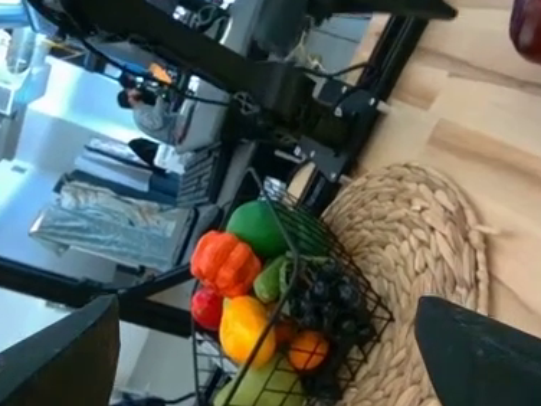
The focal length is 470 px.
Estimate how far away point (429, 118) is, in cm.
51.5
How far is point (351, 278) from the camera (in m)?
0.443
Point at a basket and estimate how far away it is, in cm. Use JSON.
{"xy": [274, 398], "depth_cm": 46.0}
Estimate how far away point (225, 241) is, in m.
0.509
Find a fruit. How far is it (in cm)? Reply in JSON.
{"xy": [226, 265], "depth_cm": 49.9}
